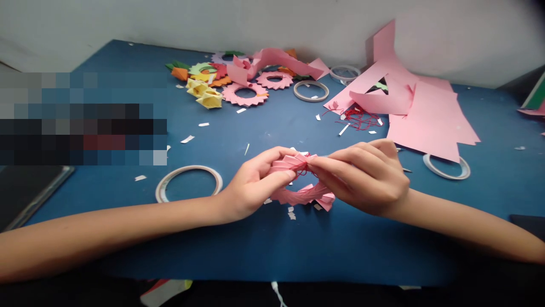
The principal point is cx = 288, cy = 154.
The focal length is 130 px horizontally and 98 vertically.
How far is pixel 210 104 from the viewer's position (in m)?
0.278

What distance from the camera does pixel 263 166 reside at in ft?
0.479

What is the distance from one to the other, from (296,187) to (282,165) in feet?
0.327

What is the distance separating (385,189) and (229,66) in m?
0.390

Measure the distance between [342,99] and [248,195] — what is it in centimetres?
35.1

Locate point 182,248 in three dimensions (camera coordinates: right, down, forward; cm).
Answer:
(-14.8, 17.4, 18.6)

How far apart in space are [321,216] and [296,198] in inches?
3.13

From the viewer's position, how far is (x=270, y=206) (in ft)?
0.692

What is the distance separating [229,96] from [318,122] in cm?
20.9

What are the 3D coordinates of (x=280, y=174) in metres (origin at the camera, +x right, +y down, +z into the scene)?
(-0.007, 0.027, 0.131)

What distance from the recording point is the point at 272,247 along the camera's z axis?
0.629ft

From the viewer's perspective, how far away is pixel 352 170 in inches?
4.35

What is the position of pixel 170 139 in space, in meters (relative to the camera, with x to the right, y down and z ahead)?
(-0.222, -0.035, 0.250)

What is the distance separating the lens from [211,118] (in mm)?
274

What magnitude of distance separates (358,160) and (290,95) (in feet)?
0.961

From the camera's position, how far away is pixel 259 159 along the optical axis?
5.75 inches

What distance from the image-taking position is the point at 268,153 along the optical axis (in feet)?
0.495

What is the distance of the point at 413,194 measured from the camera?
0.489 feet
